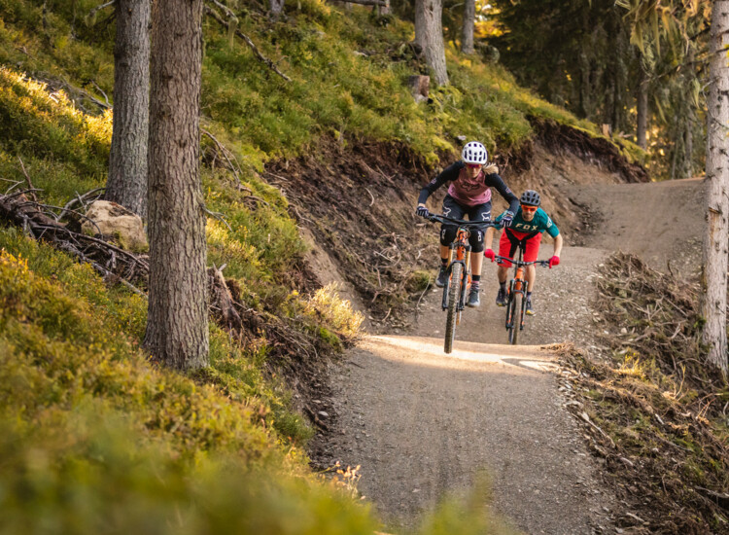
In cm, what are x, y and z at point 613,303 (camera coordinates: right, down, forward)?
(511, 75, 2558)

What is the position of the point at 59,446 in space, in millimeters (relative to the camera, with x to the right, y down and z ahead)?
(-1020, 600, 4180)

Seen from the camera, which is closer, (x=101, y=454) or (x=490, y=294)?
(x=101, y=454)

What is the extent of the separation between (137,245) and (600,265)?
1624 centimetres

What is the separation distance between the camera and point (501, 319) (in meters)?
24.3

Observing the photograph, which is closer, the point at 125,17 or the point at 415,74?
the point at 125,17

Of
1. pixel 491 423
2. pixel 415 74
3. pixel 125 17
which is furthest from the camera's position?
pixel 415 74

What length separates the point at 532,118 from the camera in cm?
4937

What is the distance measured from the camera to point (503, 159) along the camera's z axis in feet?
133

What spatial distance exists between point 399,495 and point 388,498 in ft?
0.44

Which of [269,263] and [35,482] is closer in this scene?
[35,482]

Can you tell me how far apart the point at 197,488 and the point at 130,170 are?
13.4 m

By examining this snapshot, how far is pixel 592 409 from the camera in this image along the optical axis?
15.0 m

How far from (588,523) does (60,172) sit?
885 cm

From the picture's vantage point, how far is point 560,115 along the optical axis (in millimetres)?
52781

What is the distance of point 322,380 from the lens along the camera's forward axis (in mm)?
14914

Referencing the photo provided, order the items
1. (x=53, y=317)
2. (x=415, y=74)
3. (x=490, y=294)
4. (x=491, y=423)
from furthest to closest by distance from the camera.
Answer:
(x=415, y=74) > (x=490, y=294) > (x=491, y=423) > (x=53, y=317)

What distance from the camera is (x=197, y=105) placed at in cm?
1046

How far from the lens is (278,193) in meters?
23.2

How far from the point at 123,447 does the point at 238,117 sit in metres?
22.4

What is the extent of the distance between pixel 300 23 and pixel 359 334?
19.4 meters

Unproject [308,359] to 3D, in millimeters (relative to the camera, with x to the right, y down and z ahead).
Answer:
(-686, 1127, 15328)

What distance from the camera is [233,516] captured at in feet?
10.4
